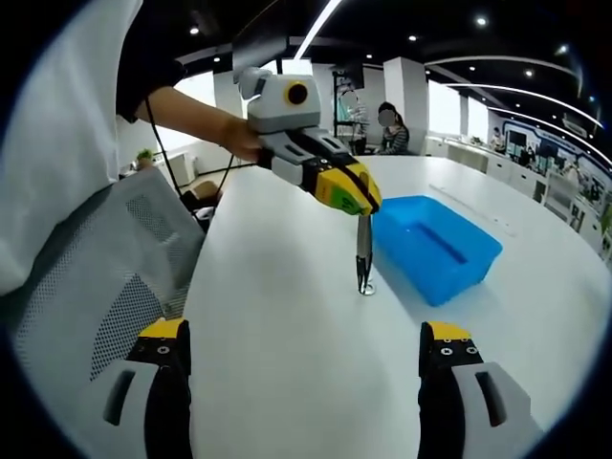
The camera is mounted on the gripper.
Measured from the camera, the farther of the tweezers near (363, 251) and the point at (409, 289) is the point at (409, 289).
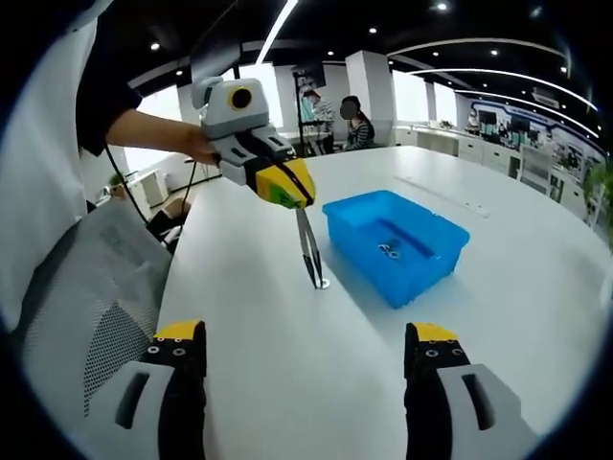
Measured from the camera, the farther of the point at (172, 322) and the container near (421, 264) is the point at (172, 322).
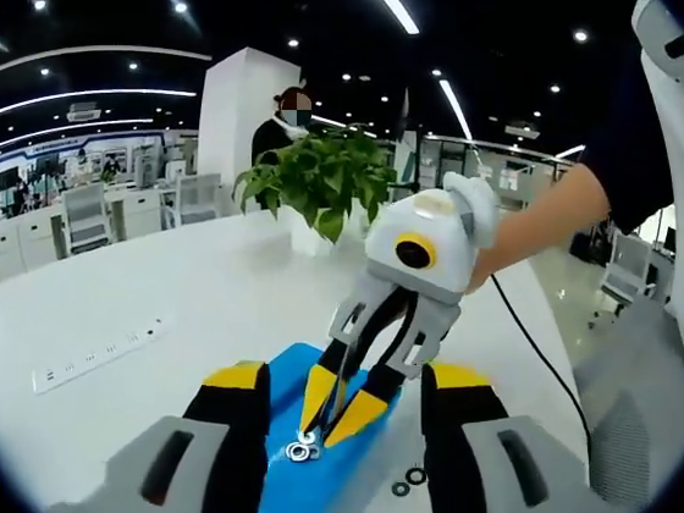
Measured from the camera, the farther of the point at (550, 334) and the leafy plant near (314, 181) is the leafy plant near (314, 181).
